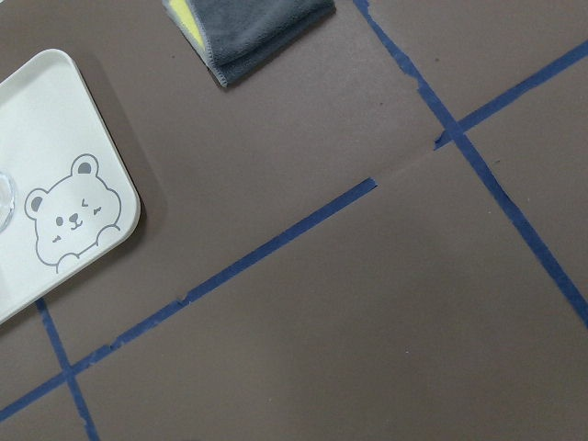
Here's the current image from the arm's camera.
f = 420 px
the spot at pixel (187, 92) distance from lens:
39.6 cm
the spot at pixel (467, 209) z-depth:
31.9 cm
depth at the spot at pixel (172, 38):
40.9 cm
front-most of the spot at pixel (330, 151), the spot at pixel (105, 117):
the spot at pixel (330, 151)
